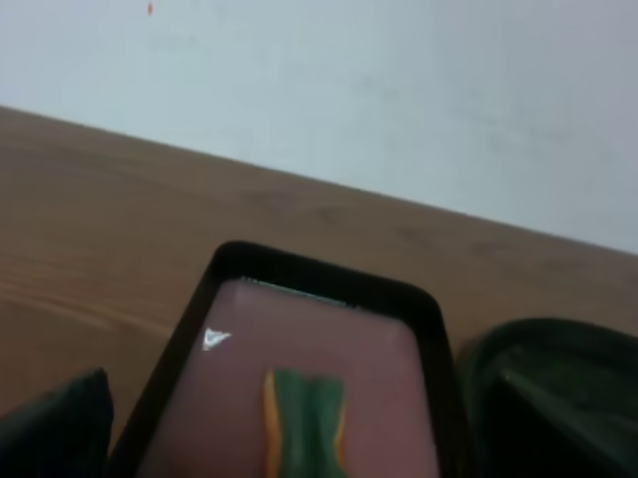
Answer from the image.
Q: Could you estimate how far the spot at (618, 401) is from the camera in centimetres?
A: 36.8 cm
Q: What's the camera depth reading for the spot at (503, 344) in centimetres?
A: 38.2 cm
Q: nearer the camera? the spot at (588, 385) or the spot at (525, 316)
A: the spot at (588, 385)
